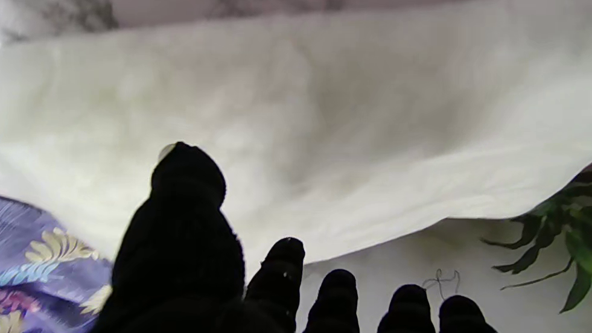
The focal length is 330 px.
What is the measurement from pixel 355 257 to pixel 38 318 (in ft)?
1.571

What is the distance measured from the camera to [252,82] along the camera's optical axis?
7.56 inches

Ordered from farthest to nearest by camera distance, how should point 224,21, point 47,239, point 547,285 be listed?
point 547,285
point 47,239
point 224,21

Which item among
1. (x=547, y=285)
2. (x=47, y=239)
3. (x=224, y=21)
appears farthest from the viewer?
(x=547, y=285)

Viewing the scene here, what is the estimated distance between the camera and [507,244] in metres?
0.569

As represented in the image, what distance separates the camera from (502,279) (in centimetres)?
54.2

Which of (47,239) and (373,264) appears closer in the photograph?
(47,239)

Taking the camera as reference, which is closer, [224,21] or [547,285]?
[224,21]

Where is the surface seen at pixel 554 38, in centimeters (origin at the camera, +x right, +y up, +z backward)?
(15.7, 7.8, -18.4)

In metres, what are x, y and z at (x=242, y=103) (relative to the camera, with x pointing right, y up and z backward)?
(-0.031, 0.037, -0.198)

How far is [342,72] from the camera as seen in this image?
0.640ft

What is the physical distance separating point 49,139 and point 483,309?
61.5 cm

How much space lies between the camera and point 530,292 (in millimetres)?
519

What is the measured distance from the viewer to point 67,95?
7.26 inches

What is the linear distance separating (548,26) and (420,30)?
7.8cm

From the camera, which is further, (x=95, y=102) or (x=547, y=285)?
(x=547, y=285)

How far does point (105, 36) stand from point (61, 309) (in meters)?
0.382

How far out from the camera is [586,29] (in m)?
0.182

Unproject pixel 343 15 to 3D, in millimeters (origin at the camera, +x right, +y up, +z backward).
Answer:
(27, 85, -184)

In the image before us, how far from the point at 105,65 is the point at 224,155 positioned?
3.11 inches

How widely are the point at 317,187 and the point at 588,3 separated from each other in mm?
205

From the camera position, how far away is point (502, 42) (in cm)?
18.7

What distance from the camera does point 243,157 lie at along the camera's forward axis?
0.216 metres
